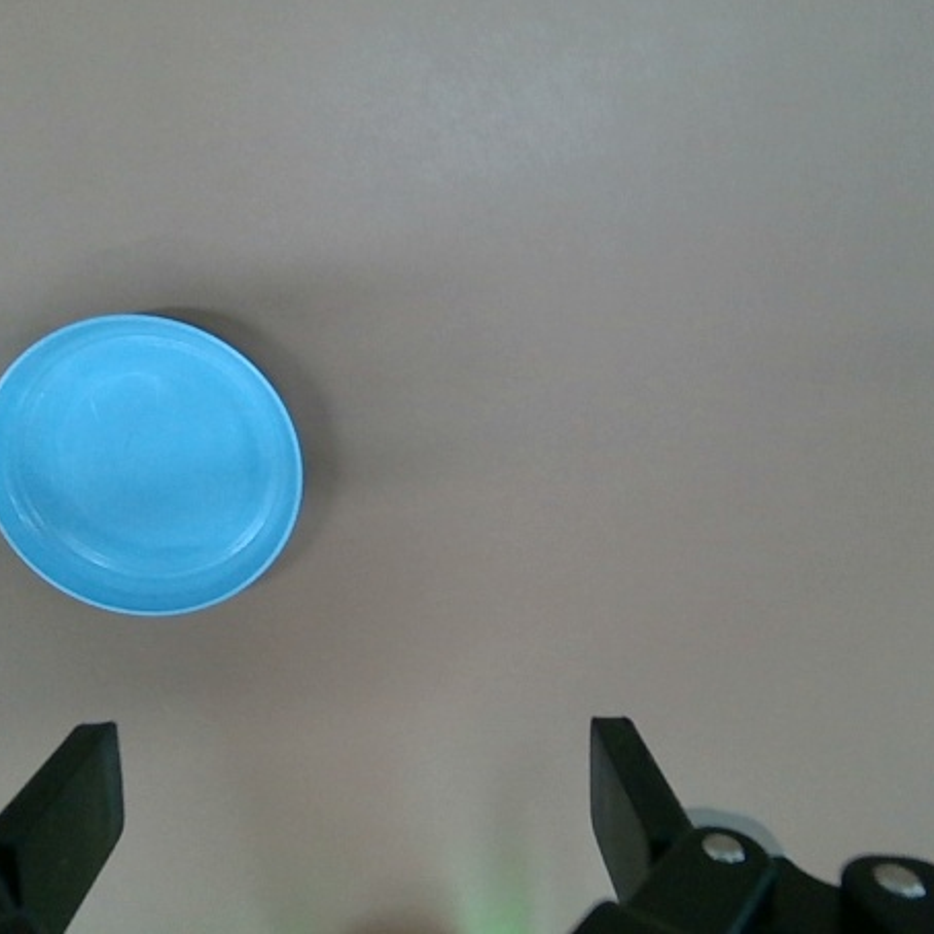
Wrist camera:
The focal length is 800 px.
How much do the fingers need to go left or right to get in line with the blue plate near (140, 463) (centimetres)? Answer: left 15.8 centimetres
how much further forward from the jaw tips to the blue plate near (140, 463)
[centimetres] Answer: 35.3 centimetres
